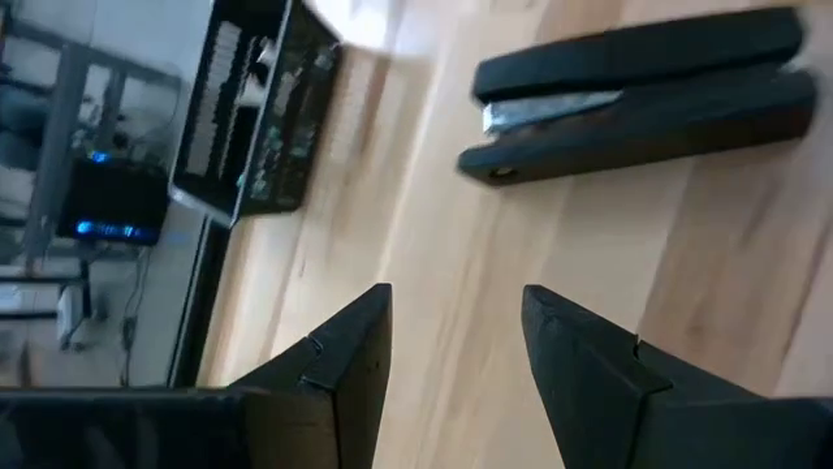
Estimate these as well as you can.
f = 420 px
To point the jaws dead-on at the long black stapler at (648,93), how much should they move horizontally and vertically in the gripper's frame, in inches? 3 in to the right, 2 in up
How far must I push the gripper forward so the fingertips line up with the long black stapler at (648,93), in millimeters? 59 mm
